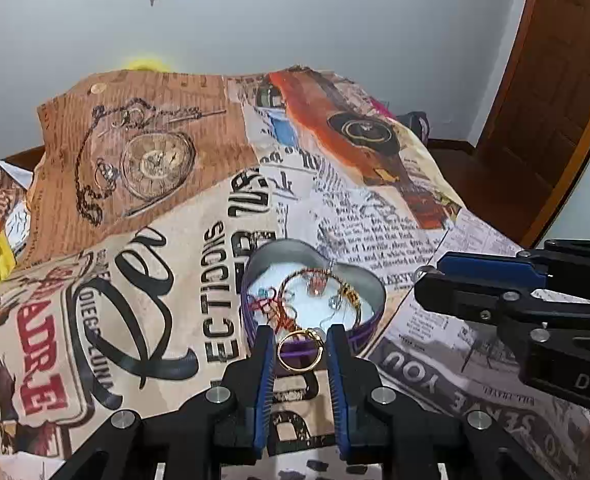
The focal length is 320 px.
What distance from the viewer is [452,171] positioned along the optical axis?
1.788 m

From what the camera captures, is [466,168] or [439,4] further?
[466,168]

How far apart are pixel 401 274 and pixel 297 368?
5.37 inches

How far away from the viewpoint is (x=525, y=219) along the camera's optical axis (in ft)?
5.006

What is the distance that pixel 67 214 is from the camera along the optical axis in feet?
1.336

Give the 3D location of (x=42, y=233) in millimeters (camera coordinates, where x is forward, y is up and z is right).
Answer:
(390, 16, -408)

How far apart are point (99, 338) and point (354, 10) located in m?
1.569

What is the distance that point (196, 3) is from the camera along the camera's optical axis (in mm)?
961

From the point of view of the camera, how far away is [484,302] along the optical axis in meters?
0.110

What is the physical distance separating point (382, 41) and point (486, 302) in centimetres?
163.9

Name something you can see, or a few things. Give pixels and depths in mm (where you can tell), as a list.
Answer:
- purple heart-shaped tin (366,333): 196 mm
- bedspread (148,285): 248 mm
- wooden door (569,54)
- gold ring (300,350)

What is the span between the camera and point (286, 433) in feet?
0.497

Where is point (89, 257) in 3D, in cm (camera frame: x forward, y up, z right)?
(34.0, -1.9, -26.2)

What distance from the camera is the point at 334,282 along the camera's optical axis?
0.228m

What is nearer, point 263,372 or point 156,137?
point 263,372

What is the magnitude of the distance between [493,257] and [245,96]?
673mm

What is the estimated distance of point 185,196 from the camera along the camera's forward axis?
1.413 ft

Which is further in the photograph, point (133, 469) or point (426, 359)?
point (426, 359)
